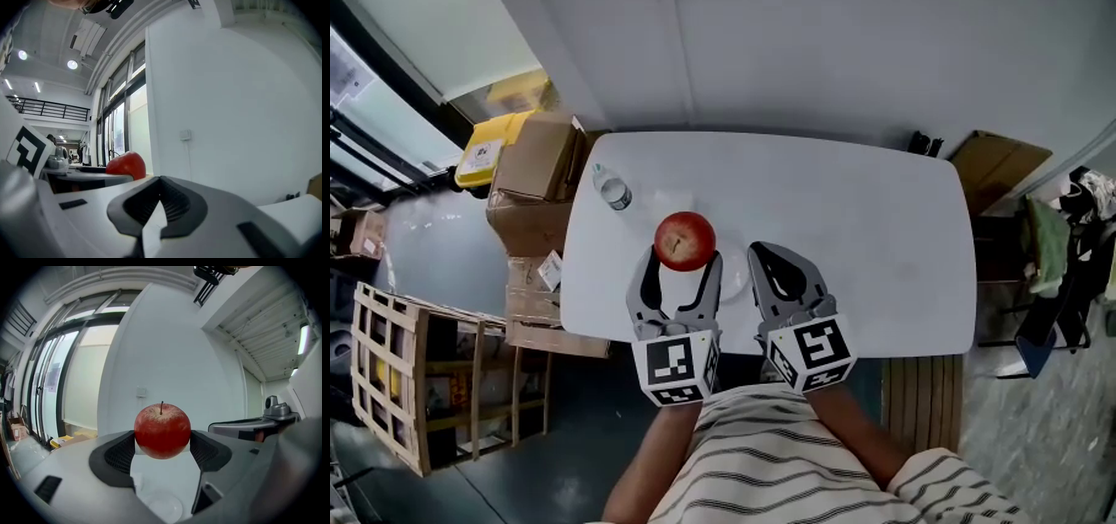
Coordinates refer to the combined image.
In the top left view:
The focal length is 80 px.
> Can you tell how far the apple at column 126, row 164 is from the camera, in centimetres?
About 12.4 cm.
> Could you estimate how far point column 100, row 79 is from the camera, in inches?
Roughly 124.4 in from the viewpoint.
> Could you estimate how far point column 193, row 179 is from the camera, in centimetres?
Its depth is about 54.6 cm.
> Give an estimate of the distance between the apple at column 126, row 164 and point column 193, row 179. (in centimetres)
About 61.4 cm.
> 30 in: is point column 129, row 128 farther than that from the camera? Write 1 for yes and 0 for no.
1
